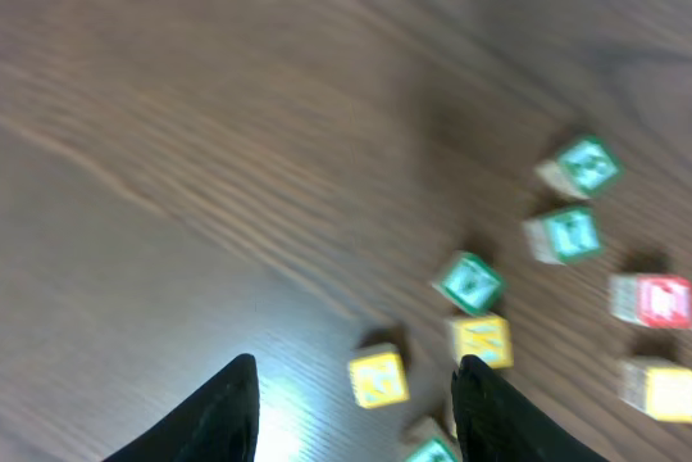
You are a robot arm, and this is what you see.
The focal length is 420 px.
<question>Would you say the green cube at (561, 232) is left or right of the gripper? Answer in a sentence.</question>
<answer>Compared with the jaws, the green cube at (561, 232) is off to the right.</answer>
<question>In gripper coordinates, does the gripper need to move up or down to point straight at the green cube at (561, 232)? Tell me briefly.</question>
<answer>Shift down.</answer>
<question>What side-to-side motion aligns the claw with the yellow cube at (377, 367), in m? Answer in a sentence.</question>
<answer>Measured sideways from the fingers, the position of the yellow cube at (377, 367) is 0.016 m to the right.</answer>
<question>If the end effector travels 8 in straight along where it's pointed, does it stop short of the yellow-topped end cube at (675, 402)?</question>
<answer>nope</answer>
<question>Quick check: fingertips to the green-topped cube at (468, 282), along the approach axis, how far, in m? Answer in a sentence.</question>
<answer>Projected onto the approach axis, the distance from the fingertips to the green-topped cube at (468, 282) comes to 0.152 m.</answer>
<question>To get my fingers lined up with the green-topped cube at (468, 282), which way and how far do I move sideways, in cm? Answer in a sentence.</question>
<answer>Laterally, the green-topped cube at (468, 282) lies away from the gripper tips by 7.4 cm to the right.</answer>
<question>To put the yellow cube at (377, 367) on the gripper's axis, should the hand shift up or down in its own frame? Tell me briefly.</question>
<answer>It's down.</answer>
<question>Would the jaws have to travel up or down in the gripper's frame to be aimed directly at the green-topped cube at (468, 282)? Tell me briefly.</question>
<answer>The gripper should go down.</answer>
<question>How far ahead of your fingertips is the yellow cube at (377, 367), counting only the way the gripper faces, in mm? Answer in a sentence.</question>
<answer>The axial distance from the jaws to the yellow cube at (377, 367) is 128 mm.</answer>
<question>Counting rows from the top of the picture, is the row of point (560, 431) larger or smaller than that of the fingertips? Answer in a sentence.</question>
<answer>The row number is larger for point (560, 431).</answer>
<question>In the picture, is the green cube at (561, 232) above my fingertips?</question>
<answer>Yep.</answer>
